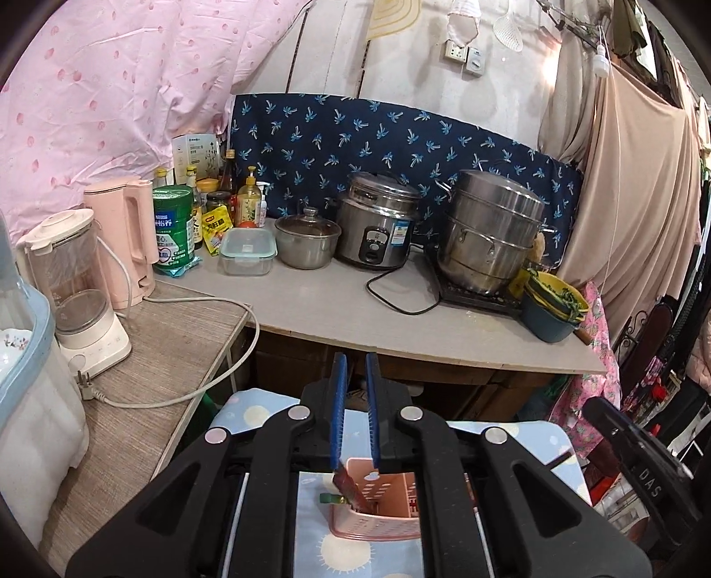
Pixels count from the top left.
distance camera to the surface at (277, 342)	68.2 cm
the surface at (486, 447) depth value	5.7 cm
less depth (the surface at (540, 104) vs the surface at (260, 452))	the surface at (260, 452)
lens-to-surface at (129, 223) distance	35.0 cm
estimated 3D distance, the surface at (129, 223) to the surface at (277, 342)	46.3 cm
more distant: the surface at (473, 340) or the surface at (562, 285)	the surface at (562, 285)
